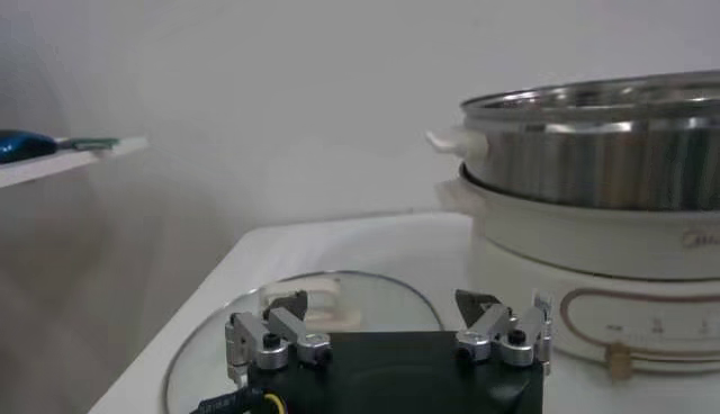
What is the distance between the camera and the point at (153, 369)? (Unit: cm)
Close to 38.6cm.
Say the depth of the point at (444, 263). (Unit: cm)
Looks like 52.4cm.
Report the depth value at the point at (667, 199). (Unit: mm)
I'd say 243mm.
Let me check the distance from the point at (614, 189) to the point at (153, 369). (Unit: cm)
roughly 45.5cm
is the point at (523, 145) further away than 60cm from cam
no
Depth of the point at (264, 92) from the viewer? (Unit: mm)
Looks like 667mm.
